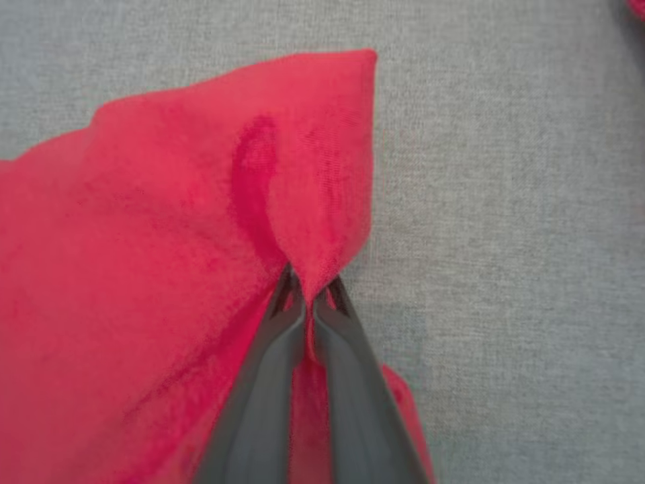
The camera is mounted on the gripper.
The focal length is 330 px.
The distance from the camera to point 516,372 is 13.2 cm.
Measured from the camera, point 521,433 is 13.1 cm away.
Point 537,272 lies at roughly 13.4 cm from the camera.
